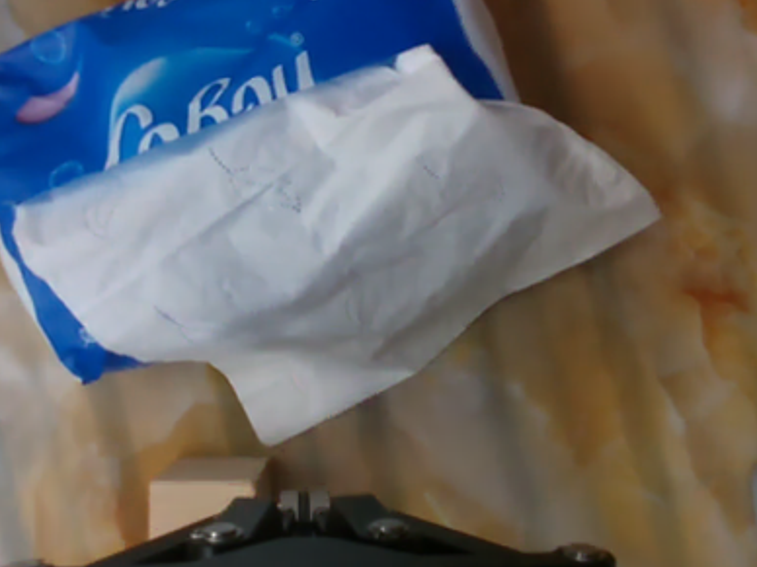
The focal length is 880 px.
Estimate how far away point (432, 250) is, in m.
0.231
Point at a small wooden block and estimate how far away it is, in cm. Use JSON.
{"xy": [199, 486], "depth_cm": 24.8}
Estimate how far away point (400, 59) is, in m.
0.220
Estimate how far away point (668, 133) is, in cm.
26.8
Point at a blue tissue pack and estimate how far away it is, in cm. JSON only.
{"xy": [164, 65], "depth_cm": 22.7}
